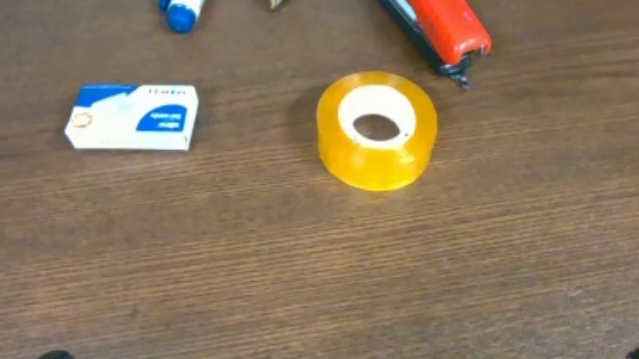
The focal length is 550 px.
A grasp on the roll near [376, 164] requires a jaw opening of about 5.1 cm.
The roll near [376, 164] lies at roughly 23.5 cm from the camera.
